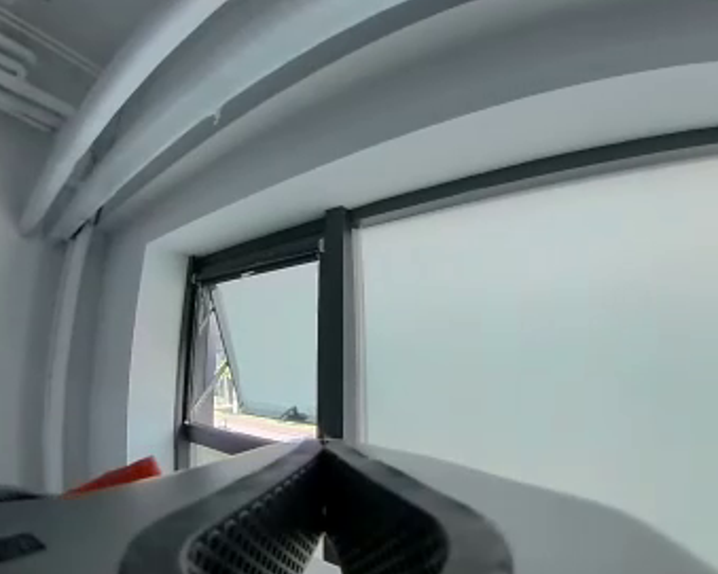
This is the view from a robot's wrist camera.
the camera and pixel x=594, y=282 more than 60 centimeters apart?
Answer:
yes
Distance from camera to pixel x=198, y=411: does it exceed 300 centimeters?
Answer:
no
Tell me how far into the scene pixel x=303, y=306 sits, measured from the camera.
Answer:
About 127.0 centimeters.
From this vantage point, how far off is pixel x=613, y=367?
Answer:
Looks like 69.6 centimeters.
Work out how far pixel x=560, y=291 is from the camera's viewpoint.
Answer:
Depth: 79.7 centimeters.
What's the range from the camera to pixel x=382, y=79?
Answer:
Approximately 77.6 centimeters.
